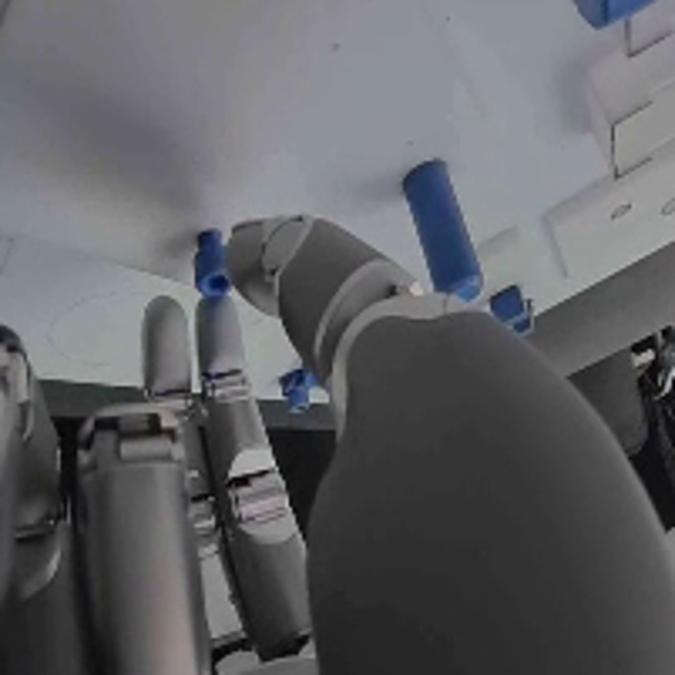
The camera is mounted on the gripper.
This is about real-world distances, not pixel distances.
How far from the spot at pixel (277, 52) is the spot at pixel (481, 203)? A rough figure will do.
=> approximately 119 mm
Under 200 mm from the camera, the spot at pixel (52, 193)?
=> yes
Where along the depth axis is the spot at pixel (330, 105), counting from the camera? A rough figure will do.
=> approximately 110 mm
